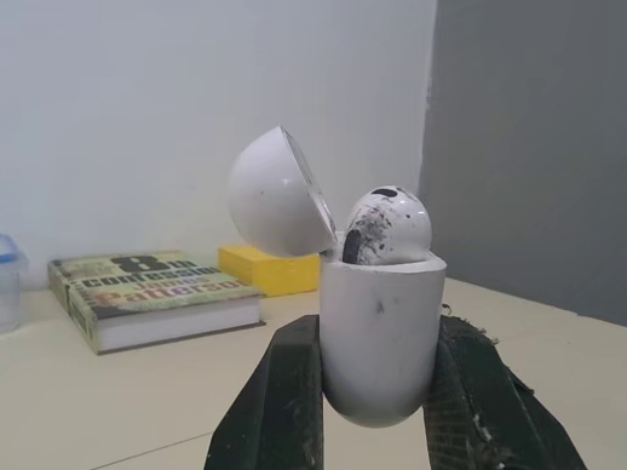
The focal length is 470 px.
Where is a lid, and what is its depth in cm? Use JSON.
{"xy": [279, 211], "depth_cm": 7.2}
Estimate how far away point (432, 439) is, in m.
0.081
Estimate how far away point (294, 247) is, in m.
0.076
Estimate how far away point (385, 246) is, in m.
0.075
